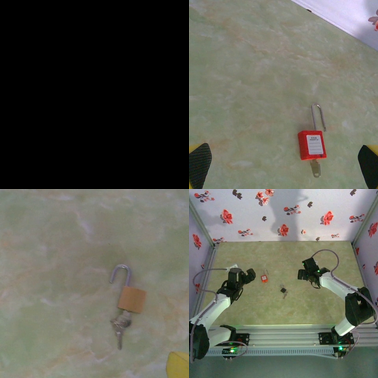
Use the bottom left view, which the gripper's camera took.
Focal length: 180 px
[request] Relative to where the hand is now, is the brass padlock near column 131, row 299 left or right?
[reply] right
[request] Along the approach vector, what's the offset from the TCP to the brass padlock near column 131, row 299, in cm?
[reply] 9.8 cm
